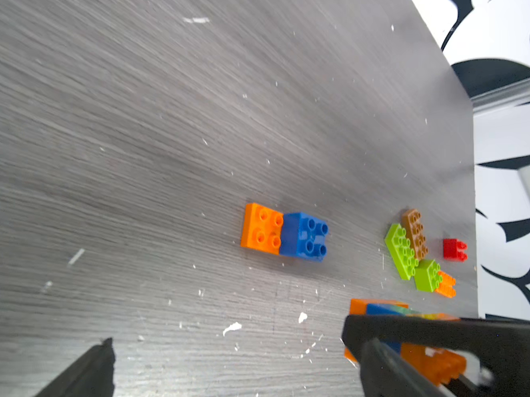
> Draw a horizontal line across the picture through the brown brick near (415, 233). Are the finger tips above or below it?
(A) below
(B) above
A
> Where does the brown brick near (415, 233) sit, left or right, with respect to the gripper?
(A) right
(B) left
A
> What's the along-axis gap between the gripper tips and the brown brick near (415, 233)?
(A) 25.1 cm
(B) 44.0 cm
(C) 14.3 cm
A
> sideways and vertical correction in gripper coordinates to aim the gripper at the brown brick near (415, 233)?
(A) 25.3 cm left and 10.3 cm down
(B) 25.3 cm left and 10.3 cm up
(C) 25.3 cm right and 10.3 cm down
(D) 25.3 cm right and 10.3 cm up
C
